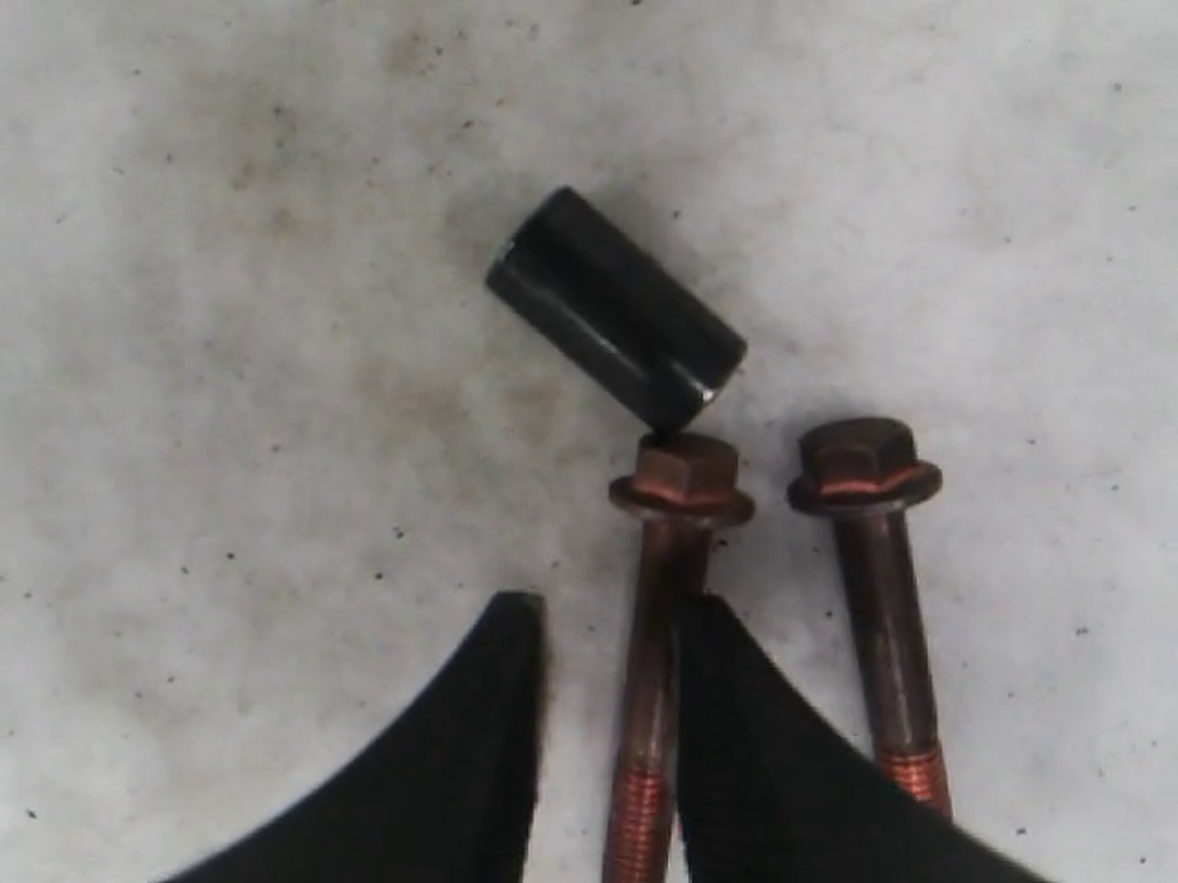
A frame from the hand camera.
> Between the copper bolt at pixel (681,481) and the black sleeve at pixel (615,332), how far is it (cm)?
2.2
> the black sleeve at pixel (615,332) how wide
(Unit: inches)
0.7
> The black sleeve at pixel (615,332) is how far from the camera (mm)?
121
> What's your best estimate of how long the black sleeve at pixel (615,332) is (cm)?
3.5
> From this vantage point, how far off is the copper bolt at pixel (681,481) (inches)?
4.8
